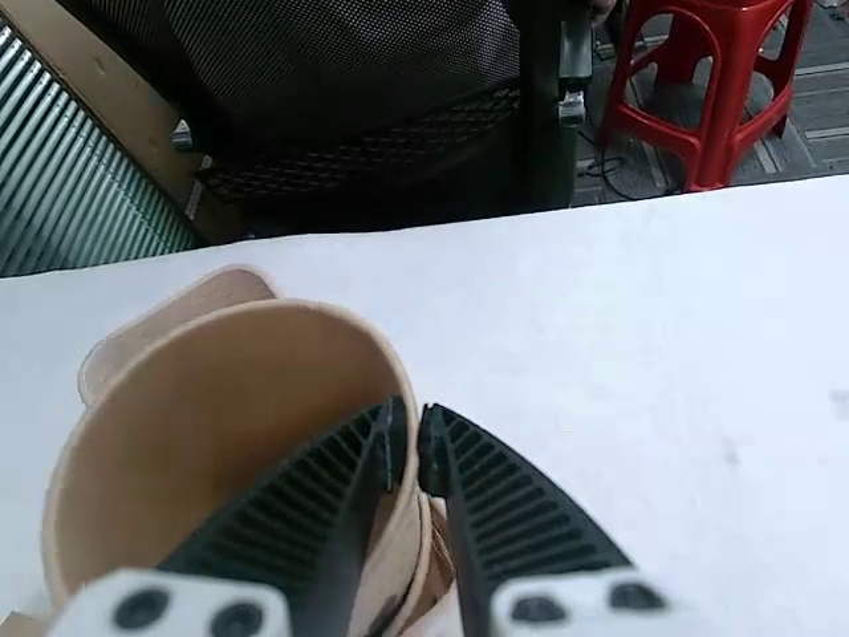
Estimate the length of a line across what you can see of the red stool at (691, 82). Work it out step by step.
Physical size ≈ 39.3 cm
Endpoints: (615, 65), (790, 105)
Apparent size = √((790 - 615)² + (105 - 65)²) = 180 px
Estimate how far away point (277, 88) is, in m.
0.602
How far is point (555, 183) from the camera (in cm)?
76.5
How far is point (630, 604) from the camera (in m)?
0.075
